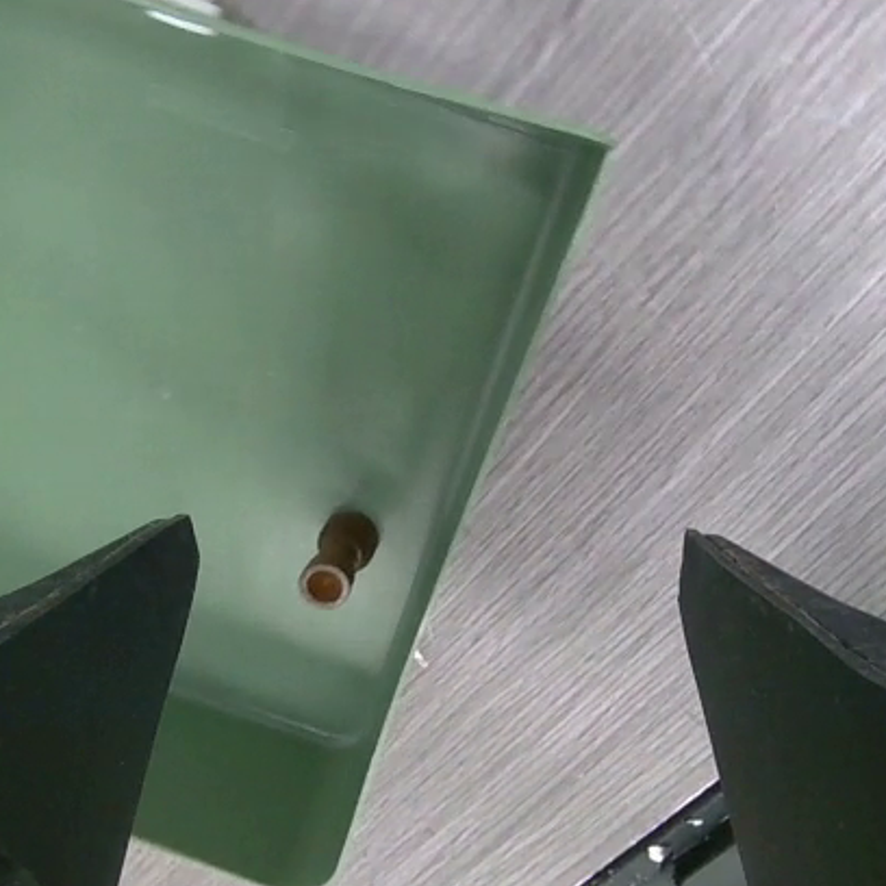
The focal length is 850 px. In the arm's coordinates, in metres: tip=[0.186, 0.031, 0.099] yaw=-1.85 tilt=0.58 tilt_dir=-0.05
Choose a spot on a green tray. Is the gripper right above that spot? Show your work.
Green tray: at (77, 368)
Where the gripper would land: (486, 422)
Error right in the picture ≈ -0.117 m
Error up in the picture ≈ 0.011 m
Picture right, in the arm's axes = (cos(yaw), sin(yaw)) = (cos(-1.85), sin(-1.85)) = (-0.276, -0.961)
Picture up, in the arm's axes = (-sin(yaw), cos(yaw)) = (0.961, -0.276)
Move = error right · picture right + error up · picture up = -0.117 · (-0.276, -0.961) + 0.011 · (0.961, -0.276) = (0.043, 0.109) m
New position = tip + move = (0.186, 0.031) + (0.043, 0.109) = (0.229, 0.140) m
Distance to move = √(0.043² + 0.109²) = 0.117 m
Lined up (within 0.02 m)? 0.117 ≥ 0.02, so no
